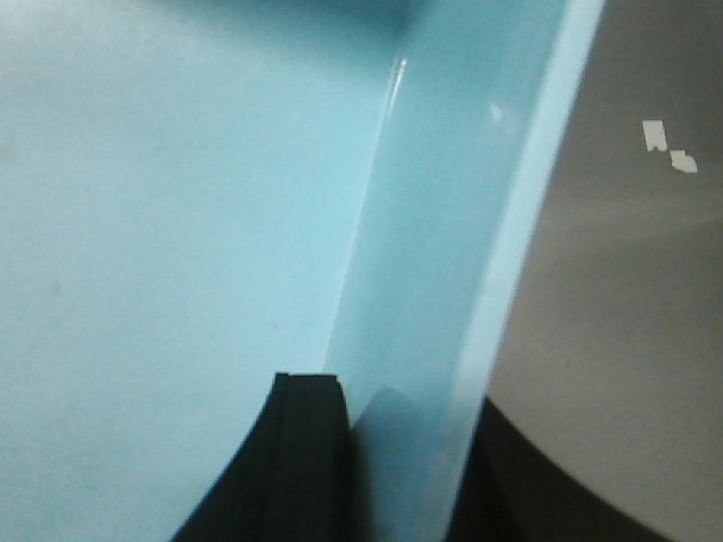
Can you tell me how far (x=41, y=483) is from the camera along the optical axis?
0.16m

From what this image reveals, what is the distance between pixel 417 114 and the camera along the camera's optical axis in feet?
0.45

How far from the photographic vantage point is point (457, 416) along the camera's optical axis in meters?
0.08

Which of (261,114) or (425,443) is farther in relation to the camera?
(261,114)

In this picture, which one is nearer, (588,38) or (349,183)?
(588,38)

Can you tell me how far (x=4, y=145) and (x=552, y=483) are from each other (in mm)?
148

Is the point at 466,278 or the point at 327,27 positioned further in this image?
the point at 327,27

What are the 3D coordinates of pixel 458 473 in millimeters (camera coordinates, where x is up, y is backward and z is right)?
(-26, -77, 12)

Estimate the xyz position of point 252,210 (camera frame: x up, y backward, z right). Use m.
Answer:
(0.017, -0.163, -0.030)

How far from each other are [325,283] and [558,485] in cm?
10.5

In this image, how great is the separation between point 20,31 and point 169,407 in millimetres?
105

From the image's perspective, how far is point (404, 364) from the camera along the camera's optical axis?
0.10m

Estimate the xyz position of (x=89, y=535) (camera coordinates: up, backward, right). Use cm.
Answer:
(-7.4, -16.9, -7.6)

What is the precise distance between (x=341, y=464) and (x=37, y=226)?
0.366 feet

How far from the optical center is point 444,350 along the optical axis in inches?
3.50

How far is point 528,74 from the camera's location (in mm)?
83

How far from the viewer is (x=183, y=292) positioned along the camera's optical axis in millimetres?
163

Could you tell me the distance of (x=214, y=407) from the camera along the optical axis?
172 mm

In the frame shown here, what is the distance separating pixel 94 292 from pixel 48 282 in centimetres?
1.2

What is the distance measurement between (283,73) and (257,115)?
1.3 centimetres

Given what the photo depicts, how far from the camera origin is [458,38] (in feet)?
0.39
